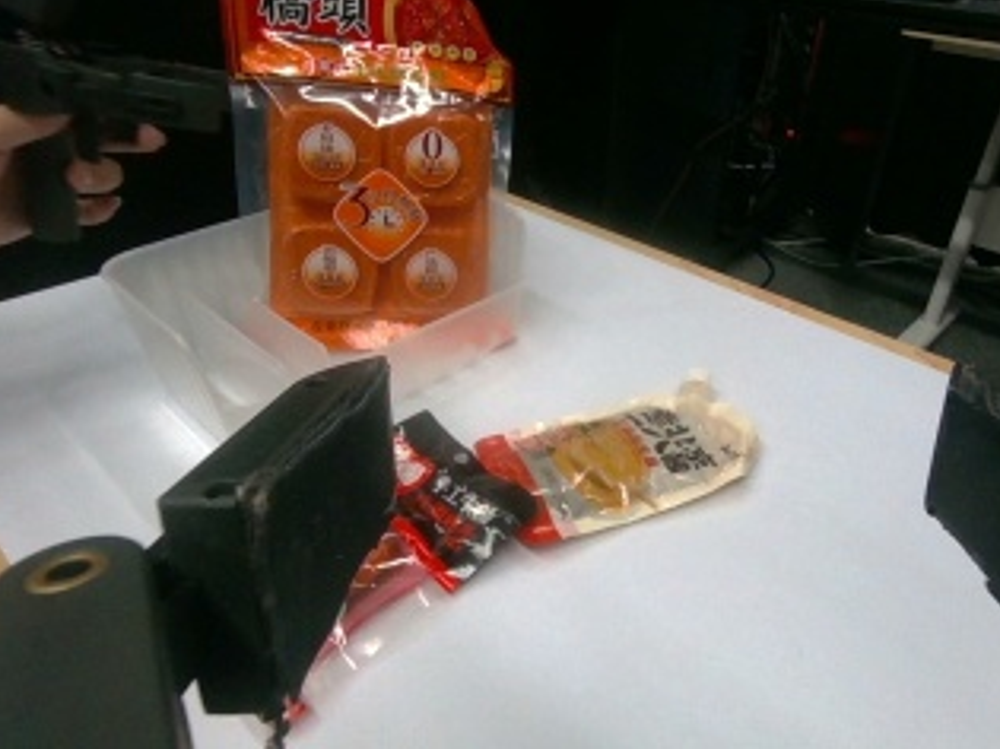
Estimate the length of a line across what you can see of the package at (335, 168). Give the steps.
Real span ≈ 17.8 cm
Edges: (239, 168), (506, 168)
Span in the image = 506 − 239 = 267 px
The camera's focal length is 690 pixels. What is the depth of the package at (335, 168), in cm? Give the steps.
Distance from the camera = focal length × real span ÷ span in the image = 690 × 17.8 ÷ 267 = 46.0 cm
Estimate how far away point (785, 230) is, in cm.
225.1
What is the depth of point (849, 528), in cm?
37.6
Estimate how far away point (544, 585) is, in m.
0.338
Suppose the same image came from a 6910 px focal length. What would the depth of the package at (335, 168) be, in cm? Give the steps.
Distance from the camera = focal length × real span ÷ span in the image = 6910 × 17.8 ÷ 267 = 460.7 cm
